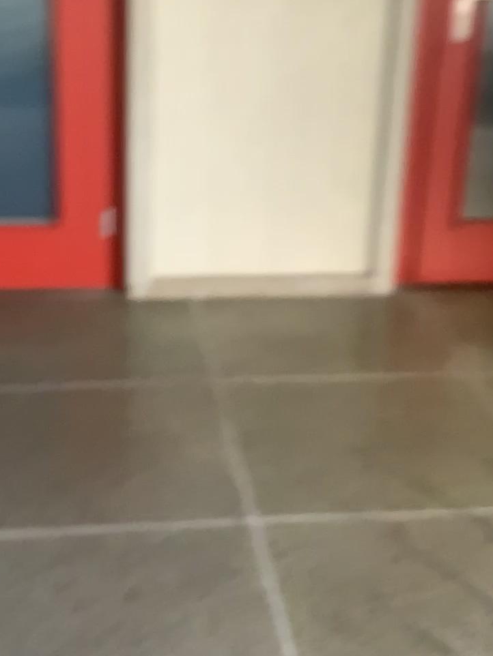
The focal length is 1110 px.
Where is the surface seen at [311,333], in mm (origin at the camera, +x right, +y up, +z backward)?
(200, -13, -3426)

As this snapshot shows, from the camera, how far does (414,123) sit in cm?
363

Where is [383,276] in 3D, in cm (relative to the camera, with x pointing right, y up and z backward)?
(47, 18, -378)

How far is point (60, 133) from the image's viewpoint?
3.46 m

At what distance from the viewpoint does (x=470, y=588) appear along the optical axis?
2.30 m

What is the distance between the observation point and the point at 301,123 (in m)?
3.51

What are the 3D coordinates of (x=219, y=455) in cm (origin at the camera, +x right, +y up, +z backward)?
(-7, -31, -274)

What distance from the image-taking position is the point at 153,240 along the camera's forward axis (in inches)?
141

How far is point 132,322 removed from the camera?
344 cm

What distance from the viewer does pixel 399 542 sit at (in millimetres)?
2443

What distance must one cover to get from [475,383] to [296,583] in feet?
3.55

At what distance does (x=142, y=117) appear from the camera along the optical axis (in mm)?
3416

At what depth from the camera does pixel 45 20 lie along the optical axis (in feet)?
10.9
